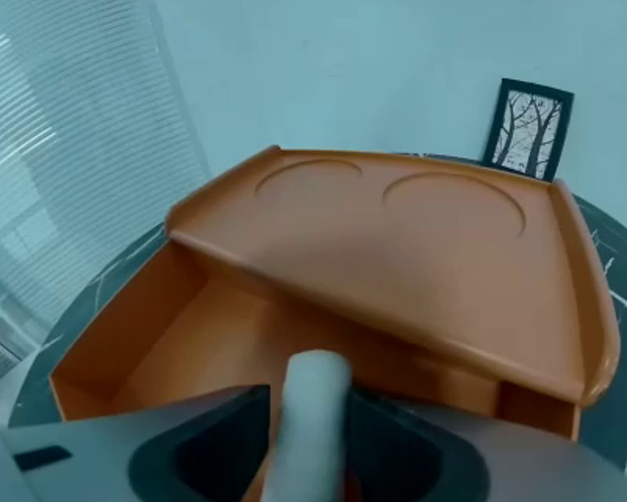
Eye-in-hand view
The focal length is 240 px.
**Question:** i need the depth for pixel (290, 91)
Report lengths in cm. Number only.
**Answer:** 67.1

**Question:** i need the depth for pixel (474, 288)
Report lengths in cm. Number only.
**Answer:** 9.2

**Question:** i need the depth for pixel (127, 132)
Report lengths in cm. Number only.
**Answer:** 61.9

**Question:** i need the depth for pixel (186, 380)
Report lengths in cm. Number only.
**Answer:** 14.1

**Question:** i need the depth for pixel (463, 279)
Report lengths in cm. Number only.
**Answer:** 9.6

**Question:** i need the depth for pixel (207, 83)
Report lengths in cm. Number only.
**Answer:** 70.9

